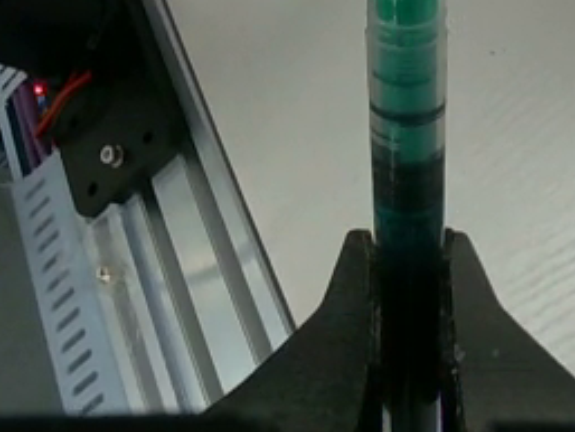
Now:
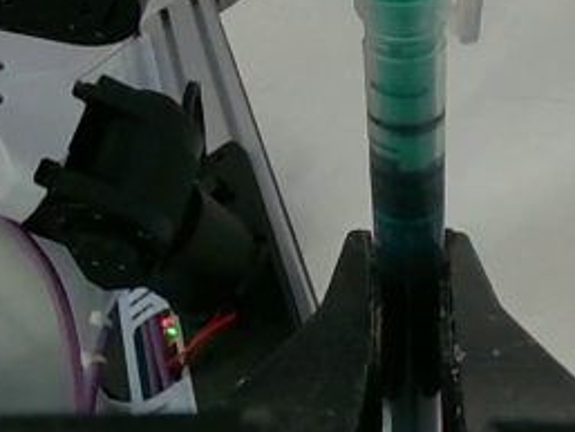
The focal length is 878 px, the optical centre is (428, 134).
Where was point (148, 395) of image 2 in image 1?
[27, 170]
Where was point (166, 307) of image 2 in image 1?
[26, 74]
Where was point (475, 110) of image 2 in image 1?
out of view
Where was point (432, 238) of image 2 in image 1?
on the gripper
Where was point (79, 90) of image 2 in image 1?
out of view
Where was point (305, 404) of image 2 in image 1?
on the gripper
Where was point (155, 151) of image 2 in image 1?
out of view
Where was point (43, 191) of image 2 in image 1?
out of view
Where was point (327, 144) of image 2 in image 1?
out of view
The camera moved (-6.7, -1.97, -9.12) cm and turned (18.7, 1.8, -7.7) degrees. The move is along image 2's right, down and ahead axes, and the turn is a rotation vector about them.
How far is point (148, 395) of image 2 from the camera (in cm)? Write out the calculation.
Same point in image 1: (27, 170)
Lens distortion: small
With the camera's turn undone = (27, 170) rotated by (-18.7, -1.8, 7.7) degrees = (-54, 411)
Parallax in x = -54 − 148 = -202 px
Pixels from centre = -54 − 428 = -482 px
Depth = (focal length × move right − pixels from centre × move ahead) / parallax = (878 × (-6.7) − (-482) × (-9.12)) / (-202) = (-5882.6 − 4395.84) / (-202) = -10278.44 / (-202) = 50.9 cm
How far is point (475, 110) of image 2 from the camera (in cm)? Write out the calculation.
Same point in image 1: out of view, so can't triangulate
Depth by eye ≈ 51.7 cm
